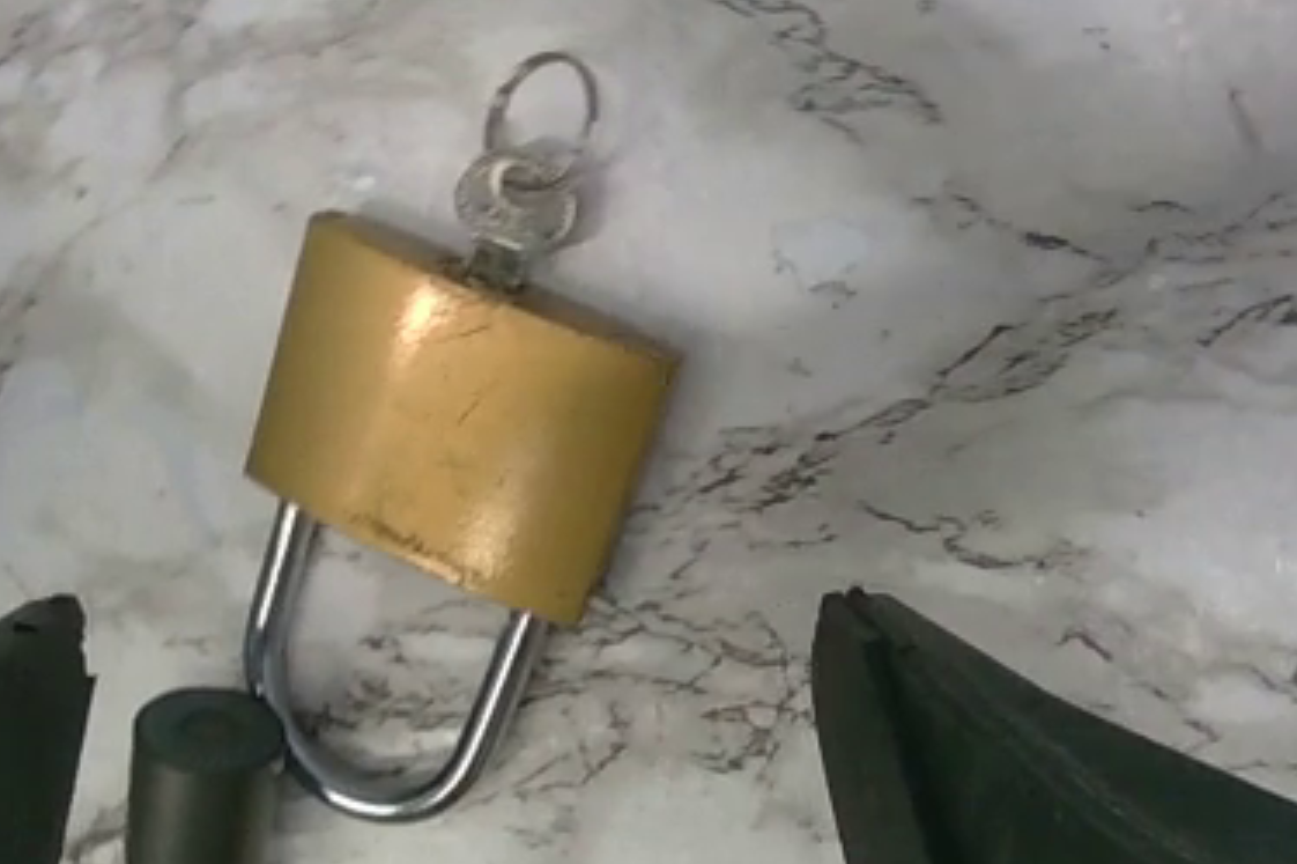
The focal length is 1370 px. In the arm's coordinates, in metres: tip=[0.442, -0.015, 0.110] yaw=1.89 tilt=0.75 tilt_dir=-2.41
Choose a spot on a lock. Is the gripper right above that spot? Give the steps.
Lock: pixel (466, 421)
Spot straight below the gripper: (653, 475)
Gap right in the picture ≈ -0.028 m
Gap up in the picture ≈ 0.009 m
Picture right, in the arm's axes = (cos(yaw), sin(yaw)) = (cos(1.89), sin(1.89)) = (-0.314, 0.949)
Picture up, in the arm's axes = (-sin(yaw), cos(yaw)) = (-0.949, -0.314)
Move = gap right × picture right + gap up × picture up = -0.028 × (-0.314, 0.949) + 0.009 × (-0.949, -0.314) = (0.000, -0.029) m
Target = tip + move = (0.442, -0.015) + (0.000, -0.029) = (0.442, -0.044) m
Length of the move = √(0.000² + (-0.029)²) = 0.029 m
Lined up (within 0.02 m)? 0.029 ≥ 0.02, so no
